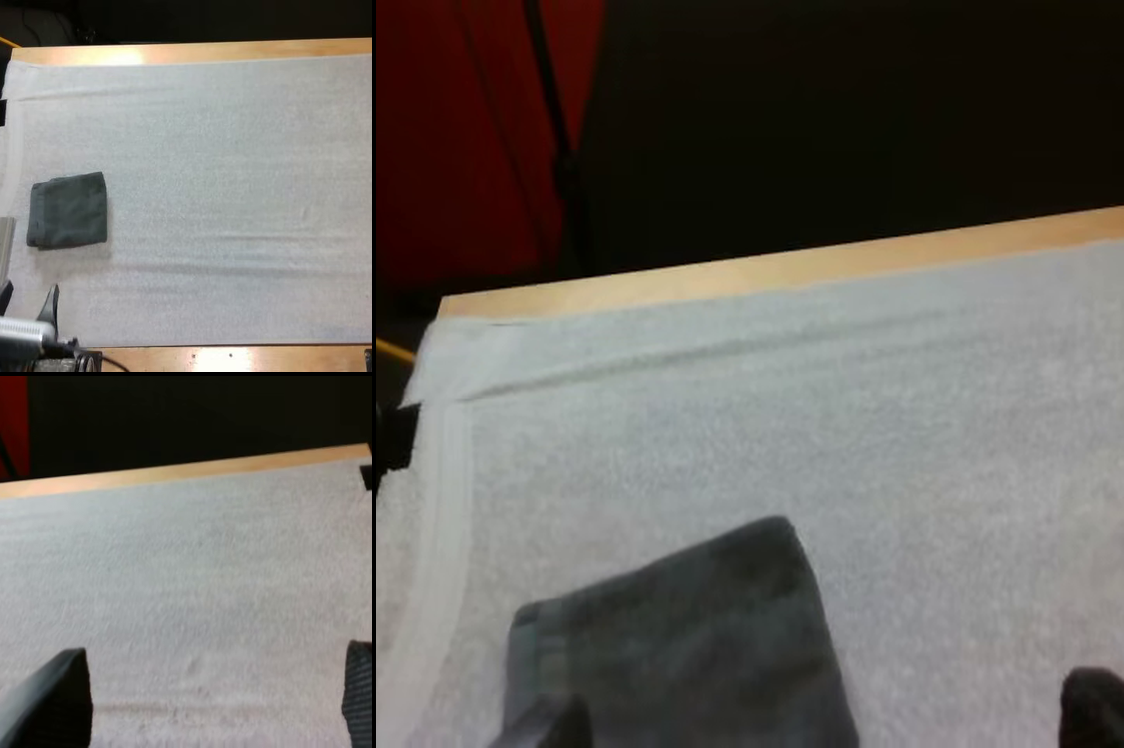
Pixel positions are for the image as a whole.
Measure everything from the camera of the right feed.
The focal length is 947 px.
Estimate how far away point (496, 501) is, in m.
0.538
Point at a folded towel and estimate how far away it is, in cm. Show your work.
Position in the image: (685, 649)
Edge pixels: (510, 632), (828, 632)
Apparent size = 828 - 510 = 318 px
Real size: about 14.9 cm
Depth = focal length * real size / apparent size = 947 * 14.9 / 318 = 44.4 cm
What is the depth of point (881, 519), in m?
0.510
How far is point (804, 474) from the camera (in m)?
0.545
